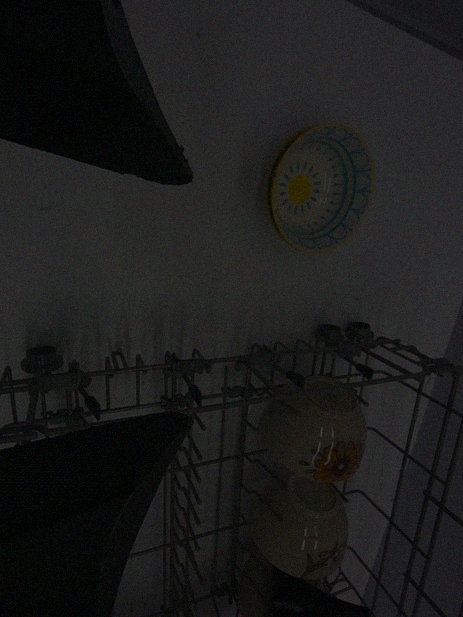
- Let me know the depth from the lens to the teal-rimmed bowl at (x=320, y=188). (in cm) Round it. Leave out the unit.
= 41
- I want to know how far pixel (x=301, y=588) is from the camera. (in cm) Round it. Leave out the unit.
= 41
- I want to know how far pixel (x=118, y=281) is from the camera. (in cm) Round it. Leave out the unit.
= 38
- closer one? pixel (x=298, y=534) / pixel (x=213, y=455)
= pixel (x=298, y=534)
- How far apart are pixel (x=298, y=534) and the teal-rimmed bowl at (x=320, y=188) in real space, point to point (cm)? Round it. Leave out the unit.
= 37
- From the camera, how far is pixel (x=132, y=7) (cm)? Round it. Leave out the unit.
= 32
